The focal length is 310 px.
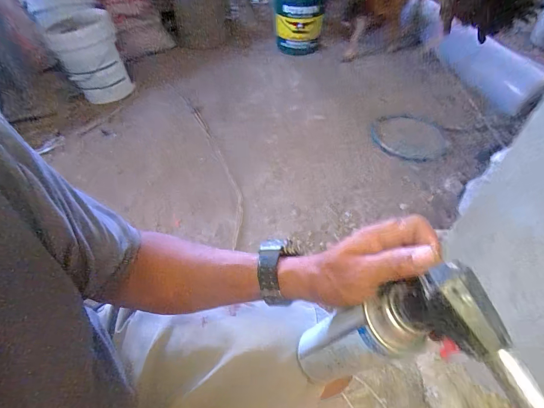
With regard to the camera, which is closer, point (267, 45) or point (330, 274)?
point (330, 274)

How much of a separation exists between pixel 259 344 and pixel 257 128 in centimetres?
108.3

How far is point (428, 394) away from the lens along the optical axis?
0.567m

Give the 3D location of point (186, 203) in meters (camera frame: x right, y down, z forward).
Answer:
(-0.294, -0.001, 1.063)

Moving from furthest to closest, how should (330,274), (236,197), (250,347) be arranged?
(236,197) → (250,347) → (330,274)

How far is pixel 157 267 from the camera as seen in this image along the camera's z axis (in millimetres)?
346

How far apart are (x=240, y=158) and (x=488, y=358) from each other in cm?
104.4

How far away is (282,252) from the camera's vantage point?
0.335 meters

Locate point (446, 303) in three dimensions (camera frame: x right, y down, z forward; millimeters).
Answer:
(126, 72, 224)

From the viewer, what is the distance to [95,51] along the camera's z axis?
4.845ft

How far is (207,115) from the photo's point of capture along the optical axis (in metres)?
1.446

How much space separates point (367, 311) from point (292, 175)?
2.846 ft

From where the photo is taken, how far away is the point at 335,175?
1.105 m

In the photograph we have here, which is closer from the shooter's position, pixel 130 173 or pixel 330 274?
pixel 330 274

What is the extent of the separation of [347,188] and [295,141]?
326 millimetres

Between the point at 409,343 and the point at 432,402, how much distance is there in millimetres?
410

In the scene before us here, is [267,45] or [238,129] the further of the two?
[267,45]

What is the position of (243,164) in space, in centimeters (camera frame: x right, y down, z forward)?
(-10.5, -14.8, 116.3)

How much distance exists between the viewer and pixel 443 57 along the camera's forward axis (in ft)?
4.810

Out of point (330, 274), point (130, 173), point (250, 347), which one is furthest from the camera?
point (130, 173)

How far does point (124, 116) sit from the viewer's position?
1.553m

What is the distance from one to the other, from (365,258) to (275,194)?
2.631 feet

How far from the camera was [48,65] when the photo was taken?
4.820 feet
